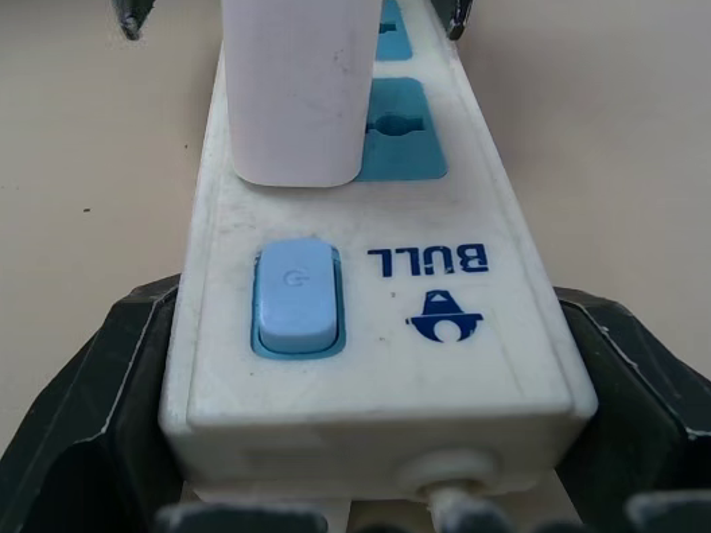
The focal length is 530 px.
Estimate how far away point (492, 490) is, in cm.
7.5
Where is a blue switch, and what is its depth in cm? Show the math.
Position in the image: (295, 298)
Endpoints: (252, 298), (341, 298)
Apparent size = 341 - 252 = 89 px
Physical size ≈ 1.2 cm
Depth = focal length * physical size / apparent size = 530 * 1.2 / 89 = 7.1 cm
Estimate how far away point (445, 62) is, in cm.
12.0
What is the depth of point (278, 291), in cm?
7.3
